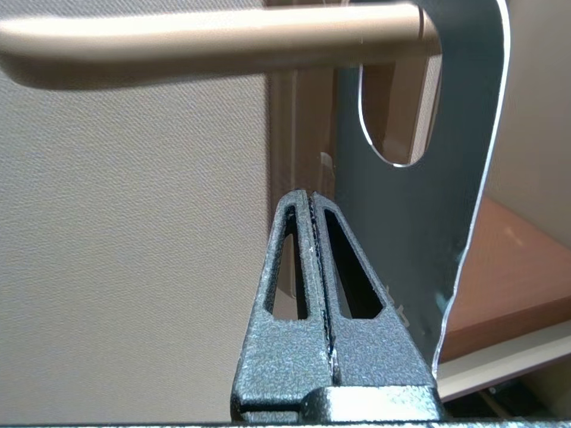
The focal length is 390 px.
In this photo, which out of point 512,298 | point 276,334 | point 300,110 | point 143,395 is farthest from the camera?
point 512,298

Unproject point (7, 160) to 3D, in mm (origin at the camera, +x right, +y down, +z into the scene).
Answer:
(-118, -23, 159)

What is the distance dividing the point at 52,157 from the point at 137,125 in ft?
0.13

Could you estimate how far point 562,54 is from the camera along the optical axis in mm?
767

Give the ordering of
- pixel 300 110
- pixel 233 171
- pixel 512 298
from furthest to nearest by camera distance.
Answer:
pixel 512 298 → pixel 233 171 → pixel 300 110

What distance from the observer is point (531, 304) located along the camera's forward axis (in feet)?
2.24

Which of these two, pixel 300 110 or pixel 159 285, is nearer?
pixel 300 110

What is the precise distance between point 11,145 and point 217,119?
0.09 meters

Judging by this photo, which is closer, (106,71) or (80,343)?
(106,71)

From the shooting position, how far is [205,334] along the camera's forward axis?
0.25 metres

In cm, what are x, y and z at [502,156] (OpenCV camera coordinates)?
(51.6, -13.6, 93.7)

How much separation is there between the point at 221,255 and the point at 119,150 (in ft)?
0.27

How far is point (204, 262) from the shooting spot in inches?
8.68

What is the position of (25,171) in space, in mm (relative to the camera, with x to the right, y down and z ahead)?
(-113, -18, 164)

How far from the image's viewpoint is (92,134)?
0.547 feet

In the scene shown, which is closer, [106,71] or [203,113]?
[106,71]

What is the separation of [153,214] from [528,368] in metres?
0.74

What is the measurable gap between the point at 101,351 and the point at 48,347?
2.8 cm

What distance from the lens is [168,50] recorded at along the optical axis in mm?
80

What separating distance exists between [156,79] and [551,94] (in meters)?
0.94

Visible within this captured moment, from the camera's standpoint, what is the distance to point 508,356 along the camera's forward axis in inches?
27.12

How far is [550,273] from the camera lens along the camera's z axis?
0.75 metres

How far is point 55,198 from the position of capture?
0.569 feet
